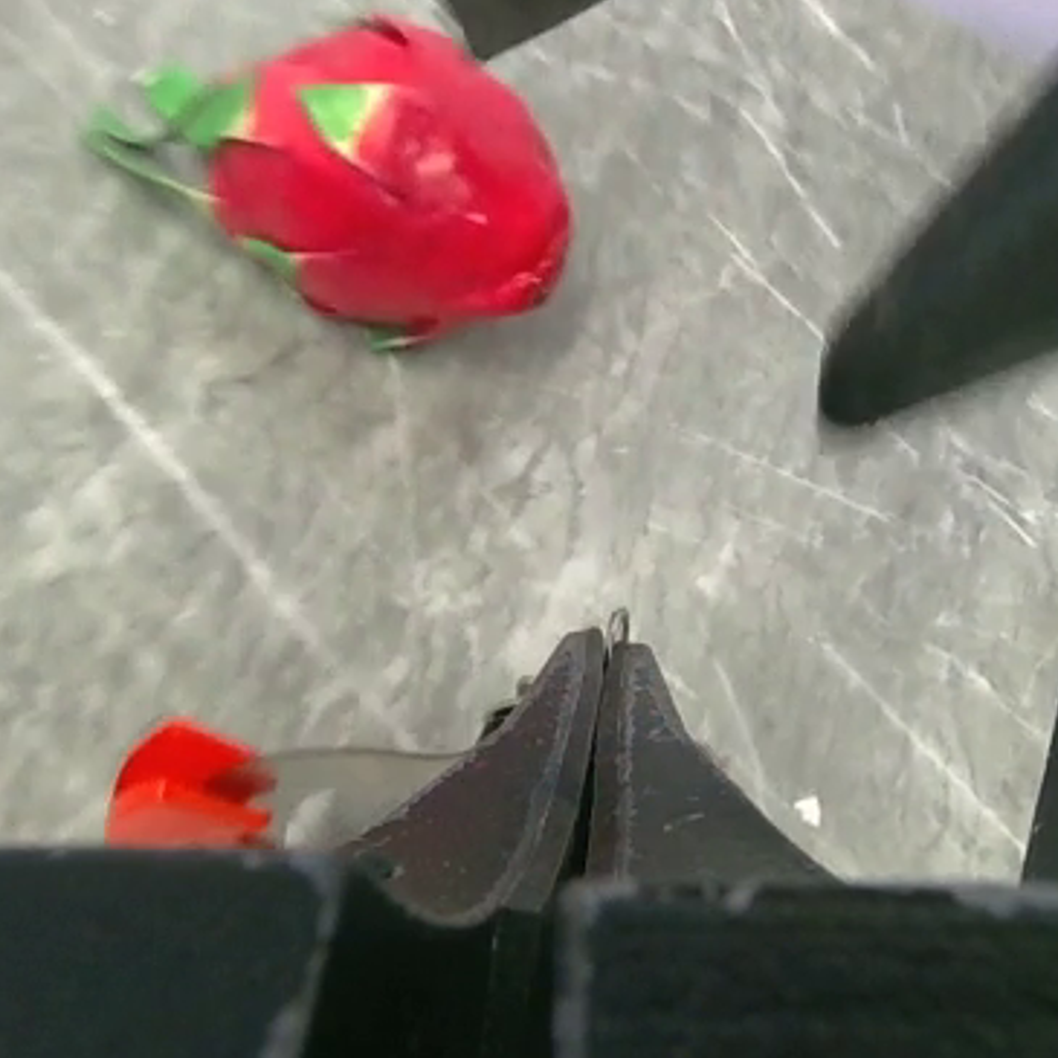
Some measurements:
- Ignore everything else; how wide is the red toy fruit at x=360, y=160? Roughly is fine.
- 110 mm
